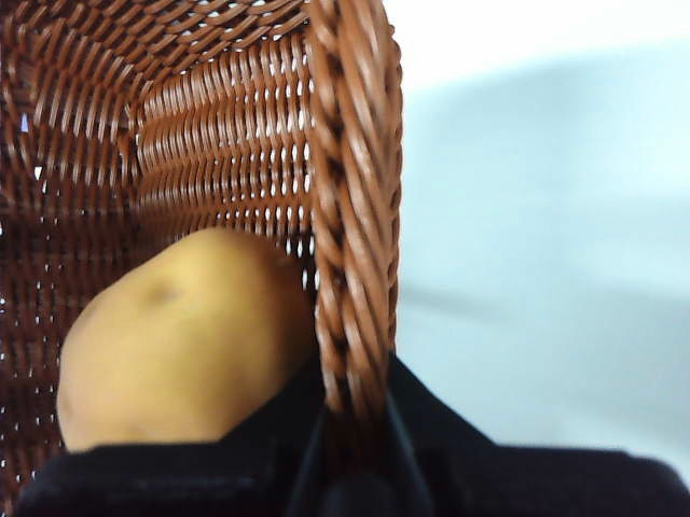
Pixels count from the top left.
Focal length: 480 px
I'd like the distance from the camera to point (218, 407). 12.4 centimeters
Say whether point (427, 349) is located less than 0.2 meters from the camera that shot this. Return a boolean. False
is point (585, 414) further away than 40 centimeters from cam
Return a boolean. False
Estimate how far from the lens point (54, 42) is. 20.6 centimeters
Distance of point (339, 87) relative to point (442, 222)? 24.0 centimeters
